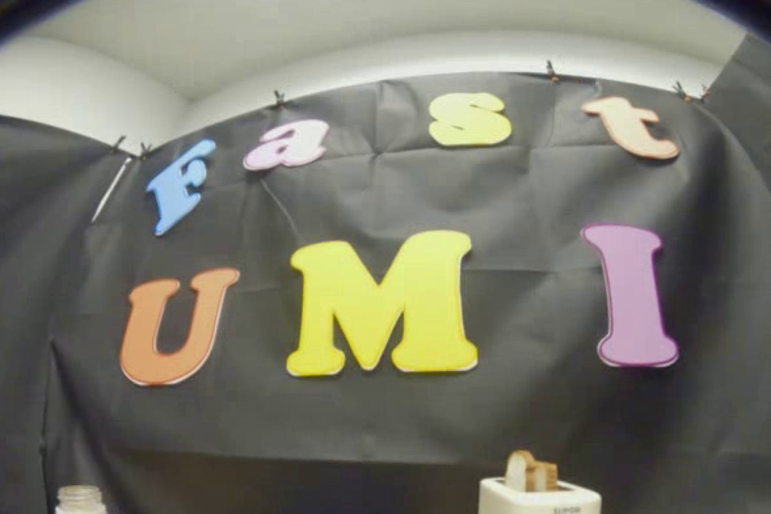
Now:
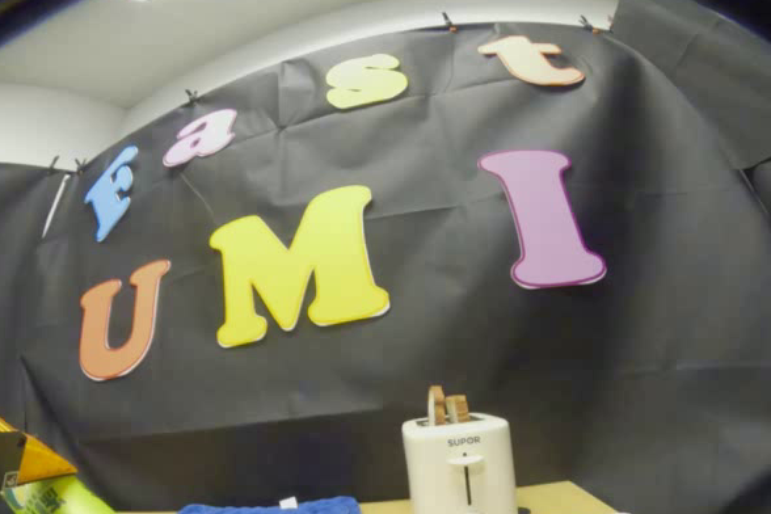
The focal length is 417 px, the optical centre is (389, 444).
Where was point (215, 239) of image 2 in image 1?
[297, 258]
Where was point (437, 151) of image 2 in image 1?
[535, 209]
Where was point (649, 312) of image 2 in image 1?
[707, 398]
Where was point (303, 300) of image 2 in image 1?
[388, 342]
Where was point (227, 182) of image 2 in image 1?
[315, 200]
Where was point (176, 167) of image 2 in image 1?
[257, 172]
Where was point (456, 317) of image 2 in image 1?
[541, 383]
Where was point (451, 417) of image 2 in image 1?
[539, 483]
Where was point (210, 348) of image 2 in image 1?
[276, 372]
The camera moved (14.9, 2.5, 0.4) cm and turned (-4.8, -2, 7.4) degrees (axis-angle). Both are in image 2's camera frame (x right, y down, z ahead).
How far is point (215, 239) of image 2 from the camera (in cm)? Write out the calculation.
Match in image 1: (297, 258)
Lens distortion: too large to triangulate
Depth by eye: about 74.6 cm
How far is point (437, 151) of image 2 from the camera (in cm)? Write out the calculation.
Match in image 1: (535, 209)
Lens distortion: too large to triangulate
Depth by eye: about 60.9 cm
